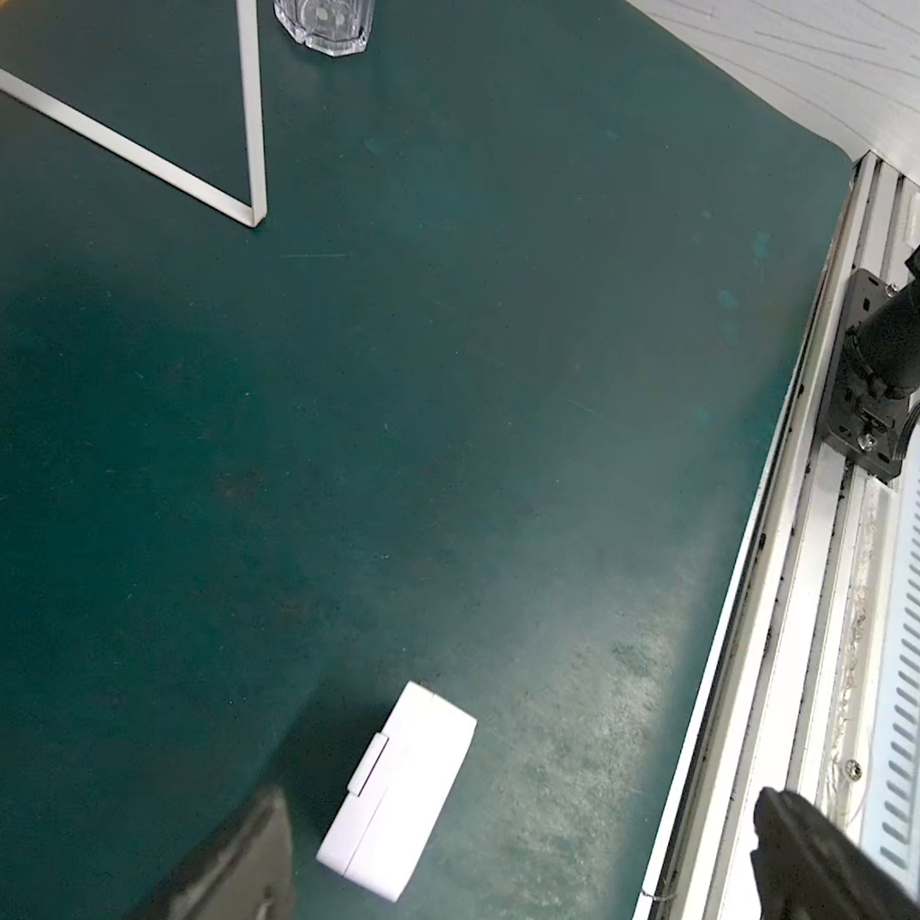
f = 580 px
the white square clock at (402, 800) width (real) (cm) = 3.2
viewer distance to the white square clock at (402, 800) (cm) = 19.7
